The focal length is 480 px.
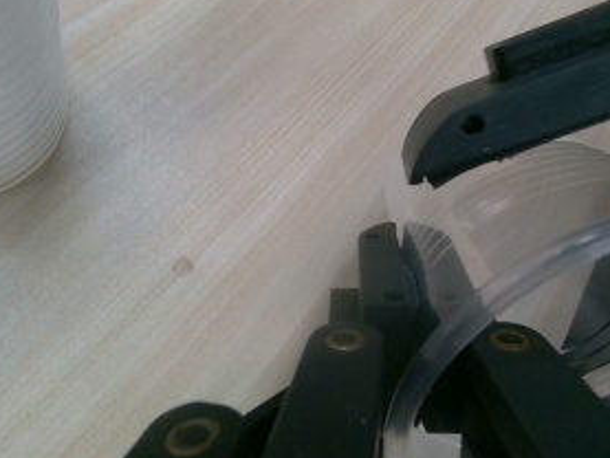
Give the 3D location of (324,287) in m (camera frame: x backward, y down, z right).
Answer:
(-0.176, 0.021, 0.008)

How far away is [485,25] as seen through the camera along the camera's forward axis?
246 mm

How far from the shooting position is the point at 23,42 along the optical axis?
104 millimetres

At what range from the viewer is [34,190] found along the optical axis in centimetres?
15.0

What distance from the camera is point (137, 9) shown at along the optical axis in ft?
0.58

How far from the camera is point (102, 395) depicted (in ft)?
0.47

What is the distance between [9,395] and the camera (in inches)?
5.33

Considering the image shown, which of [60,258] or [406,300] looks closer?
[406,300]

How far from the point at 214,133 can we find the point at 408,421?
129 mm

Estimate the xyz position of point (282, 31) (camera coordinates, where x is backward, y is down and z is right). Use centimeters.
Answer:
(-19.6, -8.0, -0.8)

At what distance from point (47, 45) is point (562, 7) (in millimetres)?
286

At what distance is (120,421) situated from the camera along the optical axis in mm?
143

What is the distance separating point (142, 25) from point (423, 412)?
0.527ft

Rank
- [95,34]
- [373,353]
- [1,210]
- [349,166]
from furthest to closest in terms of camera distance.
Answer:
[349,166]
[95,34]
[1,210]
[373,353]

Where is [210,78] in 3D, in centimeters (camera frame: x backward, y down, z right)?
(-18.0, -5.5, -3.4)

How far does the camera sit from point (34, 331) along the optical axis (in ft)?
0.46

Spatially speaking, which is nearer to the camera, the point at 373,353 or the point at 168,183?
the point at 373,353

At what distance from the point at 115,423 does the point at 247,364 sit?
1.61 inches

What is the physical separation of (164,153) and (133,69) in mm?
31

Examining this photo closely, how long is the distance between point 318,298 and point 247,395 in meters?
0.04

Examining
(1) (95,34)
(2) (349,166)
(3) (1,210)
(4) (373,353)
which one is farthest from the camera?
(2) (349,166)

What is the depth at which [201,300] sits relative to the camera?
0.16 meters

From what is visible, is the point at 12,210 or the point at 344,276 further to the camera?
the point at 344,276
